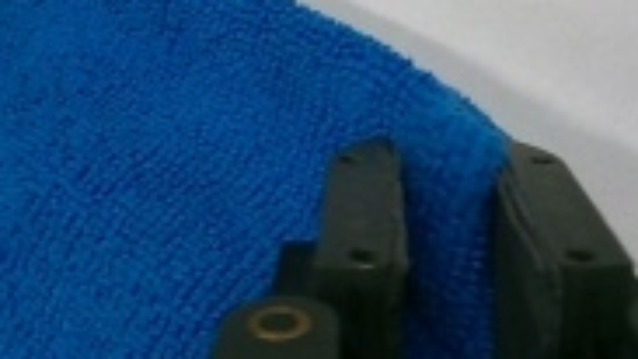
<question>Give me the range from the camera to the spot at x=190, y=353. Answer in a sentence.</question>
<answer>That's 0.094 meters.</answer>
<question>please estimate depth for the spot at x=1, y=113
Answer in a sentence.</question>
<answer>It's about 0.130 meters away.</answer>
<question>How far apart, point to point, are the spot at x=203, y=78 and the spot at x=190, y=353? Tell me briefly.</question>
<answer>roughly 0.041 meters</answer>
<question>Check whether the spot at x=388, y=182 lies at a greater depth than the spot at x=203, y=78. Answer yes or no.</question>
<answer>no</answer>
<question>Does the spot at x=325, y=85 appear deeper in the image than the spot at x=542, y=311? Answer yes or no.</question>
<answer>yes</answer>
